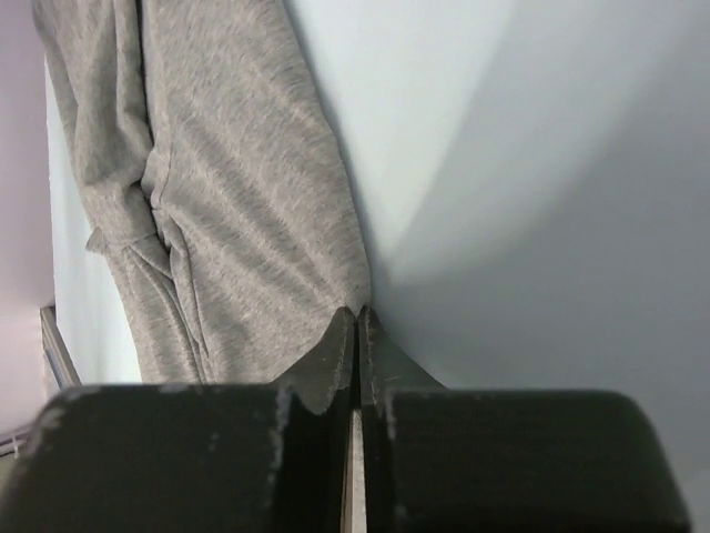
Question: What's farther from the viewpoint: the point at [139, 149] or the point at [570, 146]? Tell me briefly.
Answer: The point at [139, 149] lies farther out.

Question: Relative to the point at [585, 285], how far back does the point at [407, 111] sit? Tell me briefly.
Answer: Close to 3.0 cm.

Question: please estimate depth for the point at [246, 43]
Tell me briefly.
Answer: Roughly 18.5 cm from the viewpoint.

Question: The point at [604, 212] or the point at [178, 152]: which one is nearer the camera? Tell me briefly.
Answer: The point at [604, 212], it seems.

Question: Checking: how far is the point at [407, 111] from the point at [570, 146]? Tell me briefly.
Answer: Estimated: 5.3 cm.

